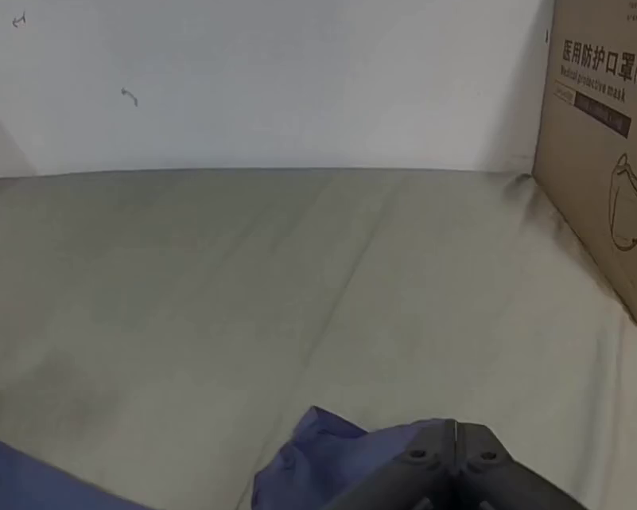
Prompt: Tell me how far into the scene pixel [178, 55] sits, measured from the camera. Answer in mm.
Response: 920 millimeters

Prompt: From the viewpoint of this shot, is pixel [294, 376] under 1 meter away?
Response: yes

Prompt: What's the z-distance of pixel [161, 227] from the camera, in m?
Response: 0.745 meters

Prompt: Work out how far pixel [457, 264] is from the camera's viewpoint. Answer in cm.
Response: 59.3 centimeters

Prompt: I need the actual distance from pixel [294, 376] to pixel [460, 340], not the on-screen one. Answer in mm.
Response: 177 millimeters

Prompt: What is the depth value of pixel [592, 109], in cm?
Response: 59.6 centimeters

